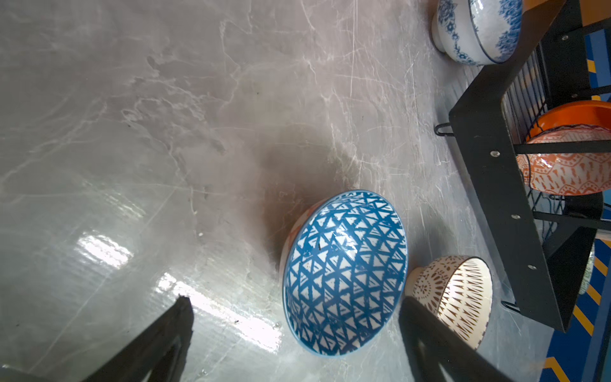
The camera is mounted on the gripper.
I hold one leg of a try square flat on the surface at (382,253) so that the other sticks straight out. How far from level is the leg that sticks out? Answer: about 17°
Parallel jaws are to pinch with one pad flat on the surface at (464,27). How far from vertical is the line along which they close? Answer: about 75°
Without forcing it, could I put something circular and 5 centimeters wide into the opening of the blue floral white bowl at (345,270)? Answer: yes
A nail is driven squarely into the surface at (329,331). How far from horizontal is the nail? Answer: about 16°
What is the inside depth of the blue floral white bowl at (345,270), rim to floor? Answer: about 5 centimeters
